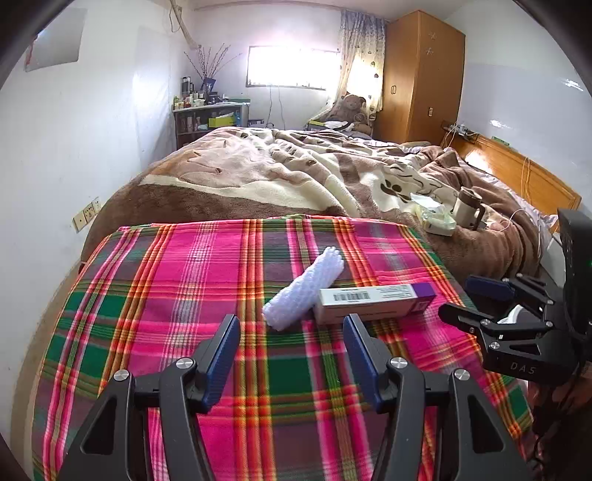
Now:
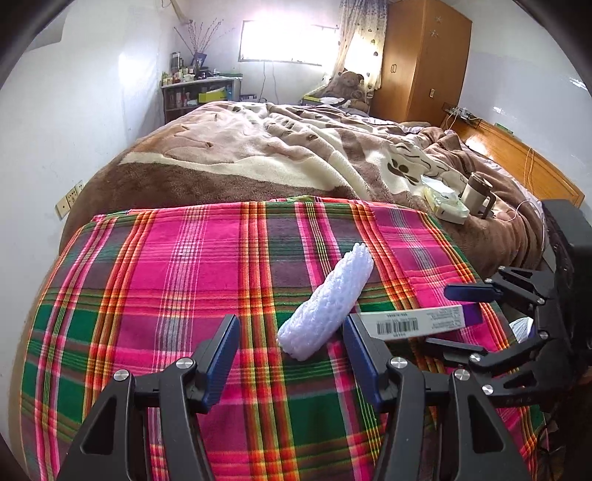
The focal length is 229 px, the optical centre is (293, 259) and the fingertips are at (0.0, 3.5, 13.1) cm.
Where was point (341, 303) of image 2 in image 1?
[311, 289]
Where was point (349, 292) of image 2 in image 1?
[319, 282]
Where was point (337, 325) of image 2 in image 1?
[308, 305]
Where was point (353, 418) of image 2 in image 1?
[319, 378]
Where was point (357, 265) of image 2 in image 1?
[327, 263]
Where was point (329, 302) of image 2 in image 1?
[301, 287]
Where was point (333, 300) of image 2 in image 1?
[304, 286]
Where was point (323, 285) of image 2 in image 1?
[299, 277]
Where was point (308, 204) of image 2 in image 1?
[297, 220]
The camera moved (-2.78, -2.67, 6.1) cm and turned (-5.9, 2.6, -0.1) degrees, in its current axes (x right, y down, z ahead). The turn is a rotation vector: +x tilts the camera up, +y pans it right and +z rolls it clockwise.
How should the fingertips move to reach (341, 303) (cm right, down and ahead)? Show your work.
Same point in image 1: (311, 289)
Lens distortion: small
With the camera's turn undone = (311, 289) rotated by (5.9, -2.6, 0.1) degrees = (300, 265)
Shift in x = 300 - 341 = -41 px
Pixels from centre = 300 - 293 = 7 px
Depth = (focal length * move right - pixels from centre * move ahead) / shift = (229 * (-2.78) - 7 * 6.1) / (-41) = (-636.62 - 42.7) / (-41) = -679.32 / (-41) = 16.6 cm
Right of the camera = (x - centre x) * depth / focal length = (341 - 293) * 16.6 / 229 = 3.5 cm
Down from the camera = (y - centre y) * depth / focal length = (303 - 259) * 16.6 / 229 = 3.2 cm
From the fingertips = (right, down, depth) - fingertips = (3.5, 3.2, 16.6) - (0.0, 3.5, 13.1) = (3.5, -0.3, 3.5) cm
Would closing now pinch that exact spot? no
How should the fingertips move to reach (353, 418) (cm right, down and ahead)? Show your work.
Same point in image 1: (319, 378)
Lens distortion: too large to triangulate
Depth ~ 12.6 cm
Right of the camera ~ 4.2 cm
Down from the camera ~ 11.0 cm
From the fingertips = (right, down, depth) - fingertips = (4.2, 11.0, 12.6) - (0.0, 3.5, 13.1) = (4.2, 7.5, -0.5) cm
Would closing now pinch that exact spot? no
